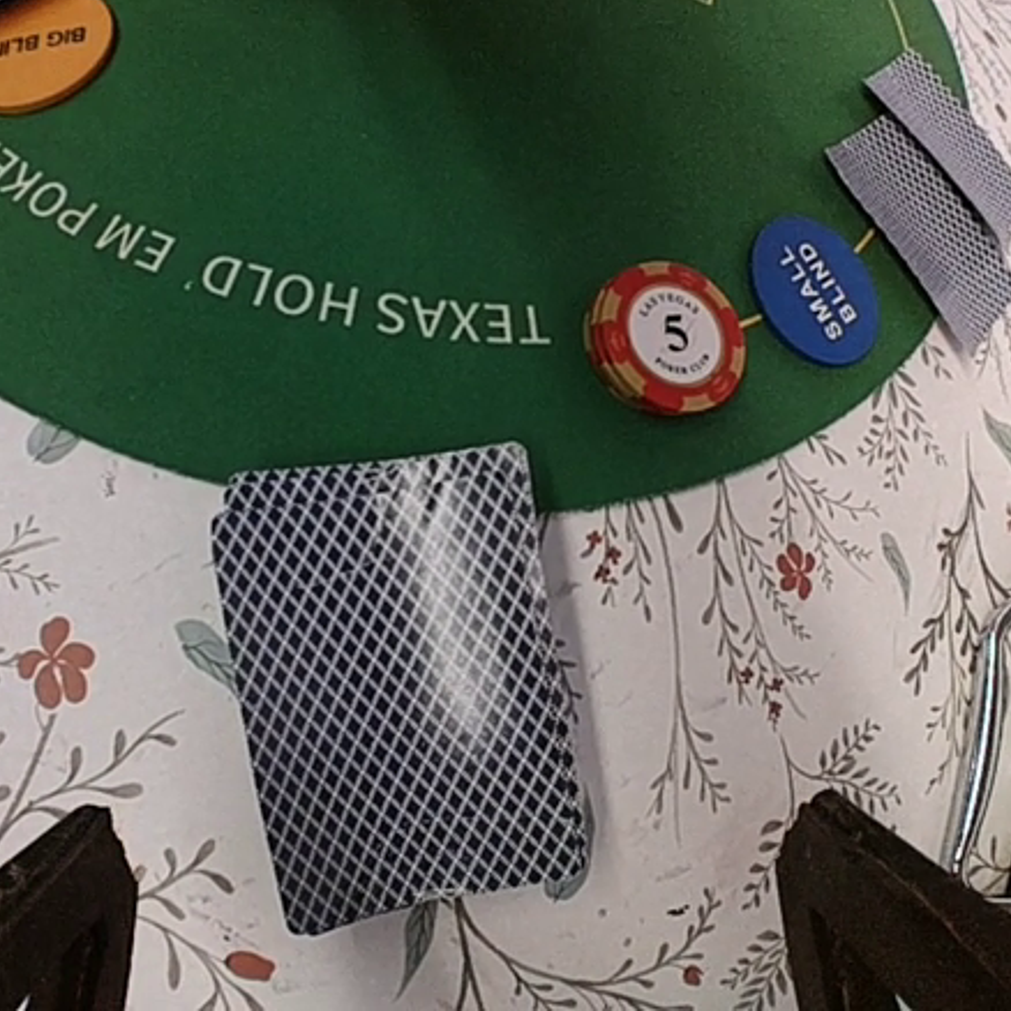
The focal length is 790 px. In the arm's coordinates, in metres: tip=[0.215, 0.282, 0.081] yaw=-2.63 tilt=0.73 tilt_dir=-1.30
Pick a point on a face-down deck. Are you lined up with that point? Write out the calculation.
Face-down deck: pixel (400, 677)
Where the gripper would land, going straight down: (398, 791)
Error right in the image ~ 0.001 m
Error up in the image ~ 0.024 m
Image right, in the arm's axes = (cos(yaw), sin(yaw)) = (cos(-2.63), sin(-2.63)) = (-0.872, -0.490)
Image up, in the arm's axes = (-sin(yaw), cos(yaw)) = (0.490, -0.872)
Move = error right * image right + error up * image up = 0.001 * (-0.872, -0.490) + 0.024 * (0.490, -0.872) = (0.011, -0.021) m
Target = tip + move = (0.215, 0.282) + (0.011, -0.021) = (0.226, 0.261) m
Distance to move = sqrt(0.011**2 + (-0.021)**2) = 0.024 m
Lined up (within 0.02 m)? 0.024 >= 0.02, so no
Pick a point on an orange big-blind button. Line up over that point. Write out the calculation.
Orange big-blind button: pixel (35, 47)
Where the gripper would land, going straight down: (398, 791)
Error right in the image ~ -0.104 m
Error up in the image ~ 0.187 m
Image right, in the arm's axes = (cos(yaw), sin(yaw)) = (cos(-2.63), sin(-2.63)) = (-0.872, -0.490)
Image up, in the arm's axes = (-sin(yaw), cos(yaw)) = (0.490, -0.872)
Move = error right * image right + error up * image up = -0.104 * (-0.872, -0.490) + 0.187 * (0.490, -0.872) = (0.182, -0.112) m
Target = tip + move = (0.215, 0.282) + (0.182, -0.112) = (0.397, 0.170) m
Distance to move = sqrt(0.182**2 + (-0.112)**2) = 0.214 m
Lined up before the move (within 0.02 m)? 0.214 >= 0.02, so no
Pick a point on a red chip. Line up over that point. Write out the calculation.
Red chip: pixel (668, 333)
Where the gripper would land, going straight down: (398, 791)
Error right in the image ~ 0.067 m
Error up in the image ~ 0.102 m
Image right, in the arm's axes = (cos(yaw), sin(yaw)) = (cos(-2.63), sin(-2.63)) = (-0.872, -0.490)
Image up, in the arm's axes = (-sin(yaw), cos(yaw)) = (0.490, -0.872)
Move = error right * image right + error up * image up = 0.067 * (-0.872, -0.490) + 0.102 * (0.490, -0.872) = (-0.008, -0.122) m
Target = tip + move = (0.215, 0.282) + (-0.008, -0.122) = (0.207, 0.160) m
Distance to move = sqrt((-0.008)**2 + (-0.122)**2) = 0.122 m
Lined up before the move (within 0.02 m)? 0.122 >= 0.02, so no
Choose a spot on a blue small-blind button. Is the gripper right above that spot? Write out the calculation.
Blue small-blind button: pixel (813, 287)
Where the gripper would land, going straight down: (398, 791)
Error right in the image ~ 0.124 m
Error up in the image ~ 0.127 m
Image right, in the arm's axes = (cos(yaw), sin(yaw)) = (cos(-2.63), sin(-2.63)) = (-0.872, -0.490)
Image up, in the arm's axes = (-sin(yaw), cos(yaw)) = (0.490, -0.872)
Move = error right * image right + error up * image up = 0.124 * (-0.872, -0.490) + 0.127 * (0.490, -0.872) = (-0.046, -0.172) m
Target = tip + move = (0.215, 0.282) + (-0.046, -0.172) = (0.169, 0.110) m
Distance to move = sqrt((-0.046)**2 + (-0.172)**2) = 0.178 m
Lined up (within 0.02 m)? 0.178 >= 0.02, so no
